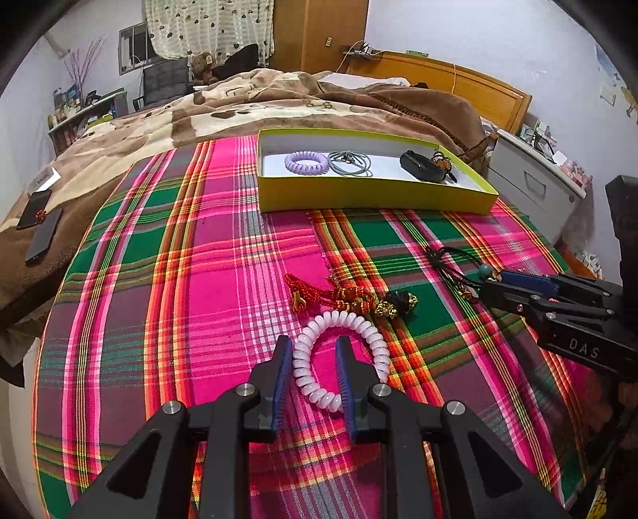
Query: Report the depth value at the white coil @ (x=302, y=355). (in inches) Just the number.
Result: 4.8
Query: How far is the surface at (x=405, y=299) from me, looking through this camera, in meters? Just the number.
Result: 0.141
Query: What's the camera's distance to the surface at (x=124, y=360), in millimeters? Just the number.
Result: 108
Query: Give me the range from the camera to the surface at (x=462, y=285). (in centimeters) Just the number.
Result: 16.8
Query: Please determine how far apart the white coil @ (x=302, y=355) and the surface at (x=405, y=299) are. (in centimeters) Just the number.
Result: 7.0
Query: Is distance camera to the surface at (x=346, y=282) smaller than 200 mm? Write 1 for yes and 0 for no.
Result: 1
